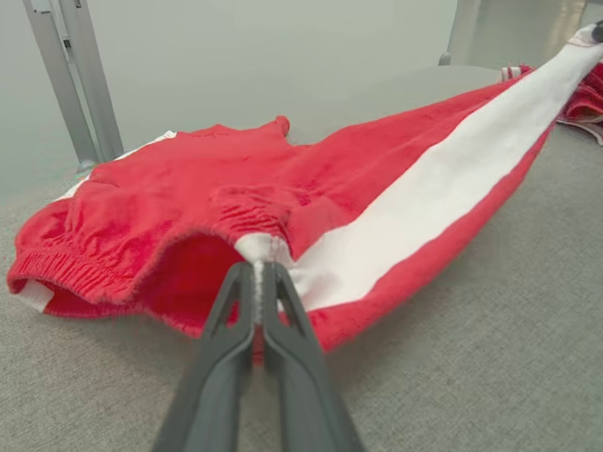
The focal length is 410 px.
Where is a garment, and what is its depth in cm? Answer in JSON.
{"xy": [390, 217], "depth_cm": 17.9}
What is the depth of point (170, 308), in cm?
16.7
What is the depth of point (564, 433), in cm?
17.8
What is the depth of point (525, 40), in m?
2.359
